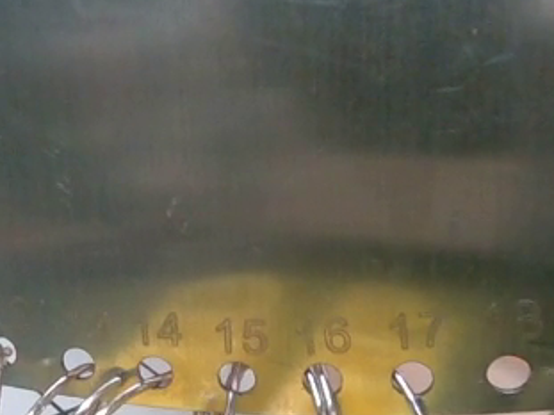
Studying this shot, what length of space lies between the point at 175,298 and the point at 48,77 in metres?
0.029

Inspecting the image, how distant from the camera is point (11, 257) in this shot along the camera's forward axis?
0.271 feet

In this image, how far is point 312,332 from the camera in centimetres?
8.4

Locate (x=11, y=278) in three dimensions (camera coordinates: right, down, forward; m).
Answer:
(-0.033, 0.009, 0.084)

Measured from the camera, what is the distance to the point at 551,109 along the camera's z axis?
0.075m

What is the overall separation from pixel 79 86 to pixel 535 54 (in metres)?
0.046

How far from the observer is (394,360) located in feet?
0.275

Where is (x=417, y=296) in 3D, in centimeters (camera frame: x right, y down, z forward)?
(1.6, 1.0, 8.2)

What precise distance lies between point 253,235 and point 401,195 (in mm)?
17

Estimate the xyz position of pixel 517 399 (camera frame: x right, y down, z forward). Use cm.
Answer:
(2.7, 2.2, 8.4)

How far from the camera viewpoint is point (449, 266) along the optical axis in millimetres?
81

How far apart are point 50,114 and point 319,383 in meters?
0.045

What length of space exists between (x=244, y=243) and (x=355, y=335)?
1.7 cm

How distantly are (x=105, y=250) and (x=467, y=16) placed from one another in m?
0.046

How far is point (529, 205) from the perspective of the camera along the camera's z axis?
78mm

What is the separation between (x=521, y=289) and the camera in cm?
8.1

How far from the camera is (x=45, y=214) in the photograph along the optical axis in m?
0.080

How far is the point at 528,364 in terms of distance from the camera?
3.28 inches
